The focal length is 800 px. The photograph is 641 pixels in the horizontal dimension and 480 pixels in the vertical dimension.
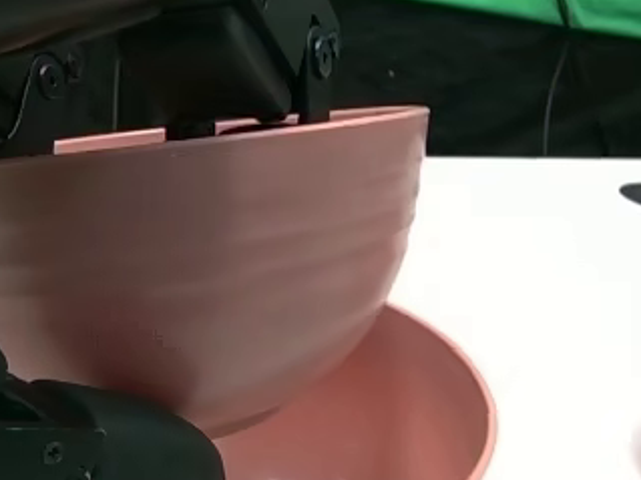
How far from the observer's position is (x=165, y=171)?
11.1cm

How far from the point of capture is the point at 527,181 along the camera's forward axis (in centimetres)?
55.3

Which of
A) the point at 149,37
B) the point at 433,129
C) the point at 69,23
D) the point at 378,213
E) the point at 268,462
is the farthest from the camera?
the point at 433,129

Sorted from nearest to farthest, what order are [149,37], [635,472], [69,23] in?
[69,23], [149,37], [635,472]

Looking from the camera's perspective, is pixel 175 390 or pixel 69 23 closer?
pixel 69 23

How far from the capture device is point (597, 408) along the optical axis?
310mm

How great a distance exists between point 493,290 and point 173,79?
297 millimetres

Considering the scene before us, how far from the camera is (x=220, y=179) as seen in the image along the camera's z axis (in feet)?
0.375

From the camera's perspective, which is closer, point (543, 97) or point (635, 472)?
point (635, 472)

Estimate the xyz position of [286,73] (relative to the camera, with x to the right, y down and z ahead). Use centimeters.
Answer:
(-0.6, -2.7, 12.9)

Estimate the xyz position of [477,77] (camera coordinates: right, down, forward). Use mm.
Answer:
(173, -183, 908)

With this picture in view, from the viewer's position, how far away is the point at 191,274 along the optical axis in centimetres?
11.9

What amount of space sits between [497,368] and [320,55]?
0.728 ft

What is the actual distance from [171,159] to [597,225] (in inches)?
16.55

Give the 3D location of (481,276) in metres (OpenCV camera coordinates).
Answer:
(0.078, 0.017, 0.407)

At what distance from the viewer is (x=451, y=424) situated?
0.216 meters

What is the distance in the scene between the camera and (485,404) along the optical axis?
198 millimetres

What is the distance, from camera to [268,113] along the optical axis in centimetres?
13.1

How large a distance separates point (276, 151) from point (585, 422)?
223mm

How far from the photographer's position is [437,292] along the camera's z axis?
0.386m

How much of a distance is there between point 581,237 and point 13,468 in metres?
0.414

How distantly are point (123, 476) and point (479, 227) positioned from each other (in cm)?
37.8
